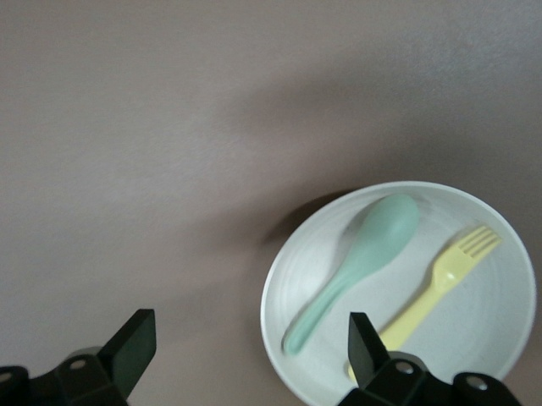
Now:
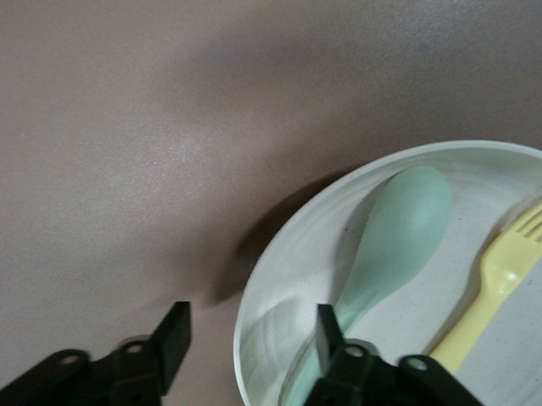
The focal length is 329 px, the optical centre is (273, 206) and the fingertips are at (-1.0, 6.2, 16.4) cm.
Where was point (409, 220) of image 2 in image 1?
[389, 228]
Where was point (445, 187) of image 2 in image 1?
[416, 210]
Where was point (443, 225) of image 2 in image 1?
[411, 235]
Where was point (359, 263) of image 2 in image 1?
[352, 251]
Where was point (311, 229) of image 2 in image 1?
[325, 223]
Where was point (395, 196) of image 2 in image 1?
[382, 211]
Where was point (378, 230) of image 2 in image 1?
[368, 231]
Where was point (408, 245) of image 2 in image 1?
[386, 244]
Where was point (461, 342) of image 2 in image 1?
[413, 318]
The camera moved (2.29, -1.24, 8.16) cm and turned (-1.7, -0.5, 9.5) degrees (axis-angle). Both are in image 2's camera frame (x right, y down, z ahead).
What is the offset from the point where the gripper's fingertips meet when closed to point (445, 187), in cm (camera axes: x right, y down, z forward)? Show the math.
In image 1: (416, 210)
Lens distortion: small
Corrected for the turn = (416, 210) rotated by (1.7, 0.5, -9.5) degrees = (417, 176)
Shift in x = 417 − 445 = -28 px
Pixels from centre = 417 − 273 = 144 px
Depth = (focal length × move right − pixels from centre × move ahead) ÷ shift = (329 × 2.29 − 144 × 8.16) ÷ (-28) = (753.41 − 1175.04) ÷ (-28) = -421.63 ÷ (-28) = 15.1 cm
Right of the camera = (x − centre x) × depth ÷ focal length = (445 − 273) × 15.1 ÷ 329 = 7.9 cm
Down from the camera = (y − centre y) × depth ÷ focal length = (187 − 206) × 15.1 ÷ 329 = -0.9 cm
Offset = (right, down, depth) − fingertips = (7.9, -0.9, 15.1) − (-1.0, 6.2, 16.4) = (8.9, -7.1, -1.3) cm
Is that point where the fingertips would close? no
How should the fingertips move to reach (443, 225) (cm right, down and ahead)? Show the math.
In image 1: (411, 235)
Lens distortion: small
Corrected for the turn = (411, 235) rotated by (1.7, 0.5, -9.5) degrees = (416, 202)
Shift in x = 416 − 443 = -27 px
Pixels from centre = 416 − 273 = 143 px
Depth = (focal length × move right − pixels from centre × move ahead) ÷ shift = (329 × 2.29 − 143 × 8.16) ÷ (-27) = (753.41 − 1166.88) ÷ (-27) = -413.47 ÷ (-27) = 15.3 cm
Right of the camera = (x − centre x) × depth ÷ focal length = (443 − 273) × 15.3 ÷ 329 = 7.9 cm
Down from the camera = (y − centre y) × depth ÷ focal length = (225 − 206) × 15.3 ÷ 329 = 0.9 cm
Offset = (right, down, depth) − fingertips = (7.9, 0.9, 15.3) − (-1.0, 6.2, 16.4) = (8.9, -5.3, -1.1) cm
Is that point where the fingertips would close? no
